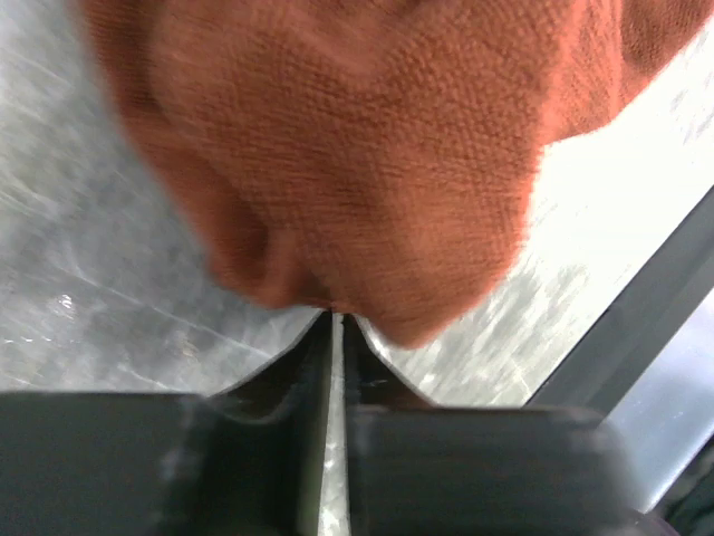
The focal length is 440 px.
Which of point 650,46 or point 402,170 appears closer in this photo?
point 402,170

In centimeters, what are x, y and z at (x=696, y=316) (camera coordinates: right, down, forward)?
(30.2, 4.0, 38.2)

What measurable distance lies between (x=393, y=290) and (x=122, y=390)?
95mm

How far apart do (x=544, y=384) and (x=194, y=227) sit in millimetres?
256

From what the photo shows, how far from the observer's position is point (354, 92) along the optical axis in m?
0.084

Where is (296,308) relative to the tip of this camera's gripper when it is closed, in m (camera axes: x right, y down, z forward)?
(-0.016, -0.004, 0.009)

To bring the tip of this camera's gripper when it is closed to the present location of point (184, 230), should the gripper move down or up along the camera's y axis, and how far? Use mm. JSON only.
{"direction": "up", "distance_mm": 29}

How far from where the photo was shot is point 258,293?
0.425 feet

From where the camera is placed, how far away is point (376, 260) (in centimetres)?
9.9

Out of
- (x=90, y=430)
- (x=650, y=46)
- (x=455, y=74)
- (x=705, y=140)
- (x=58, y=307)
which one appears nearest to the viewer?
(x=90, y=430)

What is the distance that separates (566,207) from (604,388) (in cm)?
18.9

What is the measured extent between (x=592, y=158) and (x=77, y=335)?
23.1cm

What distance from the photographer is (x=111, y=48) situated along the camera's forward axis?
97 millimetres

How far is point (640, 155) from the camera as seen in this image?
0.239m

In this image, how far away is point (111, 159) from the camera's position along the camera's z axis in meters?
0.110

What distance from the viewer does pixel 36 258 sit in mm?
110

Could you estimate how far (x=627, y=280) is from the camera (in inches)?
11.55

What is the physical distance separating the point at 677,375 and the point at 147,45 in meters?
0.517

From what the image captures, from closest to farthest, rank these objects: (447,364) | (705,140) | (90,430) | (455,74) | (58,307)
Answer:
1. (90,430)
2. (455,74)
3. (58,307)
4. (447,364)
5. (705,140)

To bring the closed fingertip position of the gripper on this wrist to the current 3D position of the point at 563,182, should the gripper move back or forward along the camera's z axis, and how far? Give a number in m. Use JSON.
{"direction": "forward", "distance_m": 0.063}

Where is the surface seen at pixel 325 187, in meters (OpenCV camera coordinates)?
(-0.006, -0.018, 0.093)

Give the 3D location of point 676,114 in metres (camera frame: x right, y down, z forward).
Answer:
(0.179, -0.087, 0.240)

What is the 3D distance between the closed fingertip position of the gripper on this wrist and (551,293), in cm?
15.4

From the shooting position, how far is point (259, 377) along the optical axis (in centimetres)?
9.0

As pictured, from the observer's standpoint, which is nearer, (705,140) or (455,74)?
(455,74)

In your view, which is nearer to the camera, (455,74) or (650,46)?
(455,74)

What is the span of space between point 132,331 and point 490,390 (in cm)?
20.1
